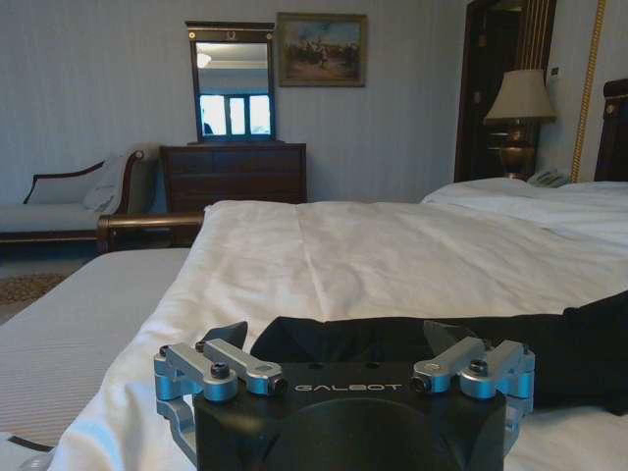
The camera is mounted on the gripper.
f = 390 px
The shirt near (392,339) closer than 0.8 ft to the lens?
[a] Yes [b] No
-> b
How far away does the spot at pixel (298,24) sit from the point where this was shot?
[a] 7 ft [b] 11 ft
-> b
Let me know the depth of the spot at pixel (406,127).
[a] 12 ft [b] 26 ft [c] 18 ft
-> a
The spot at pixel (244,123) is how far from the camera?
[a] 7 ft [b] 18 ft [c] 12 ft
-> c
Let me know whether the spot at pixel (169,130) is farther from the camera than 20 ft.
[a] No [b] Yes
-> a
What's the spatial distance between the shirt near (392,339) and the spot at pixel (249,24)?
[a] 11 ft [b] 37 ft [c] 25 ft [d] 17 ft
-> a
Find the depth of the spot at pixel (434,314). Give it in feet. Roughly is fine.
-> 2 ft
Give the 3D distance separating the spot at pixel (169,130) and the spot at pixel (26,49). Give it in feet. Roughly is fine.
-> 4 ft
